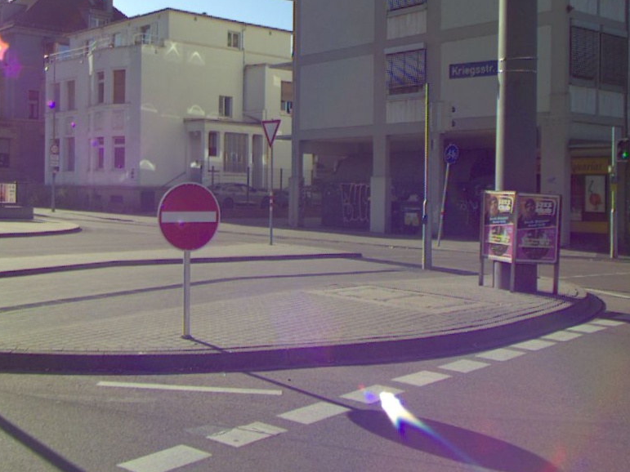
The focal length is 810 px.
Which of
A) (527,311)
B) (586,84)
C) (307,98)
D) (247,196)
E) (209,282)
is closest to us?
(527,311)

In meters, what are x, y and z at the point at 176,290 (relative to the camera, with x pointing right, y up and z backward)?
(-1.76, -0.68, -10.30)

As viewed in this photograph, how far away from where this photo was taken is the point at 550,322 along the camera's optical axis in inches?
365

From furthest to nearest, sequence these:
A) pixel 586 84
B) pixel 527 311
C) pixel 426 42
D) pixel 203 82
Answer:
pixel 203 82, pixel 426 42, pixel 586 84, pixel 527 311

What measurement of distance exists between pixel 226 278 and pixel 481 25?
65.2ft

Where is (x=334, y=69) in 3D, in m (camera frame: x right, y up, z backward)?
(0.73, 6.49, -33.48)

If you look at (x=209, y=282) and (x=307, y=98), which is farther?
(x=307, y=98)

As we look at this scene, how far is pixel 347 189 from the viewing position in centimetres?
3543

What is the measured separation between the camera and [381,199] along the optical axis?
32.0m

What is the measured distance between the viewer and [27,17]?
189 feet

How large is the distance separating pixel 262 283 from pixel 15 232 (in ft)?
45.7

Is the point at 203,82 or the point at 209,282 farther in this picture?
the point at 203,82

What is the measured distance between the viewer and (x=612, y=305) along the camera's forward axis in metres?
11.0

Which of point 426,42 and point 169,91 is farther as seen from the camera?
point 169,91

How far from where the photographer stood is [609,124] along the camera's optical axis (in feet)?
93.7

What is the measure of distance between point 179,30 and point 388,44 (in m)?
18.3

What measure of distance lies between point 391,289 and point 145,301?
289 cm

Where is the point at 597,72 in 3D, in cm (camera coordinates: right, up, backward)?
(873, 508, -2805)

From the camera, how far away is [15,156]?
57.4 metres

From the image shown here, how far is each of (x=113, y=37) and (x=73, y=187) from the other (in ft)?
32.0

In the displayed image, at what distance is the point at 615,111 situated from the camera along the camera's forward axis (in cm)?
2870

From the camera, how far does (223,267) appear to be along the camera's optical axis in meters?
13.4

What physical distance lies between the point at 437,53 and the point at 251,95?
21421mm
